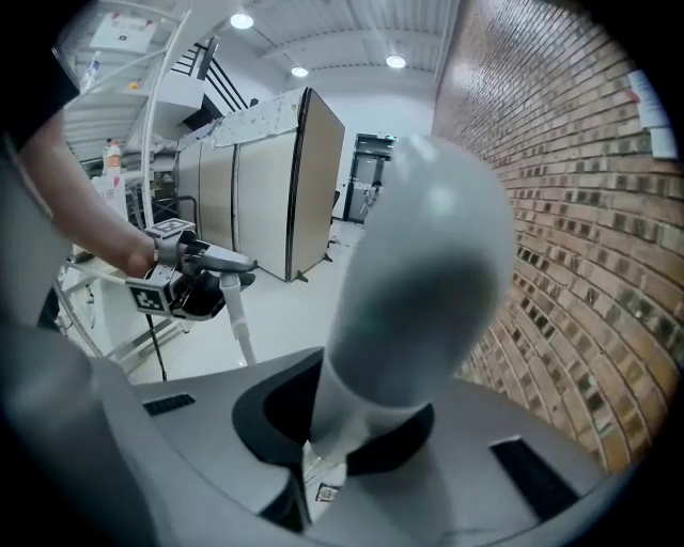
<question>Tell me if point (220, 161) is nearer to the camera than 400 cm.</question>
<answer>yes</answer>
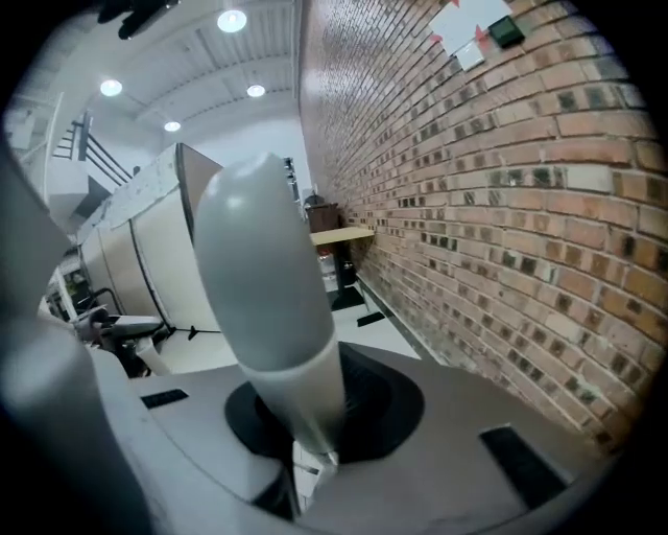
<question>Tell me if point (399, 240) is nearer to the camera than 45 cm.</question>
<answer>no</answer>
